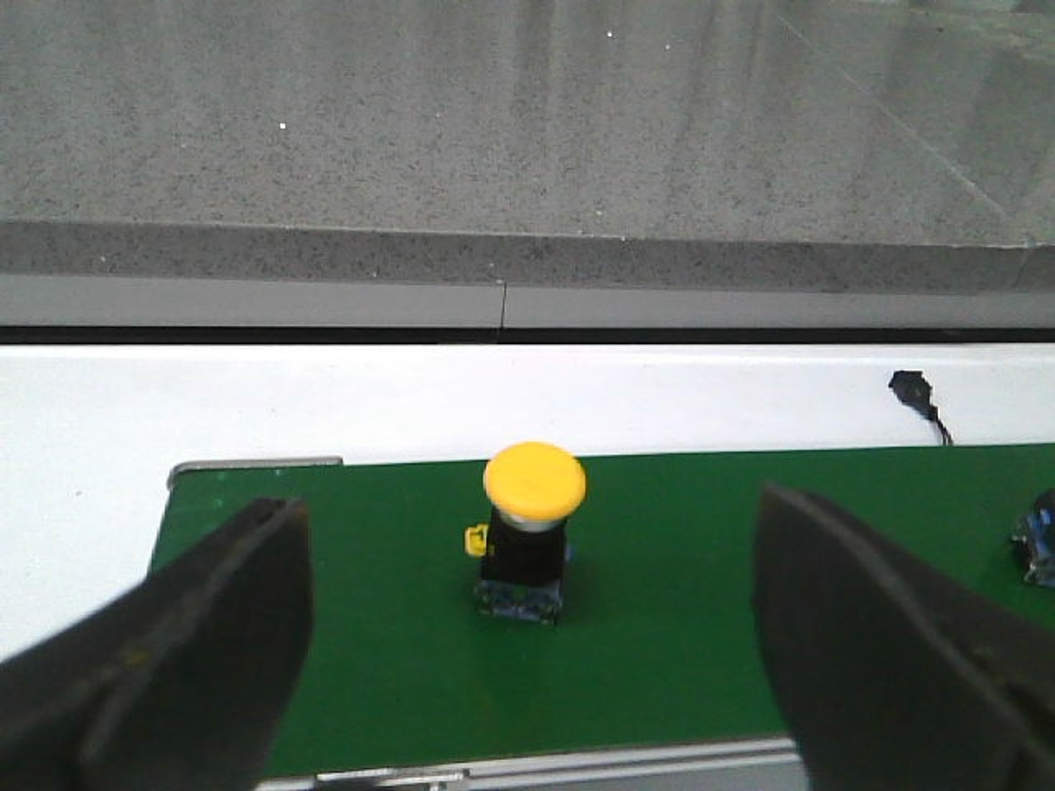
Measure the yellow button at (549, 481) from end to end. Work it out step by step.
True size ≈ 3.9 cm
Edge pixels: (483, 481), (586, 481)
Size in the image = 586 - 483 = 103 px
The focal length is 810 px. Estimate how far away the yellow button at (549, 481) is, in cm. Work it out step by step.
Distance from the camera = focal length * true size / size in the image = 810 * 3.9 / 103 = 30.7 cm
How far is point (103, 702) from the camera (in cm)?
6.4
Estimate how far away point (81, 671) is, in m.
0.067
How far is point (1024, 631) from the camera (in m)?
0.074
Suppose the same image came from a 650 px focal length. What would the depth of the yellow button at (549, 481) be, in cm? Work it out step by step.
Distance from the camera = focal length * true size / size in the image = 650 * 3.9 / 103 = 24.6 cm
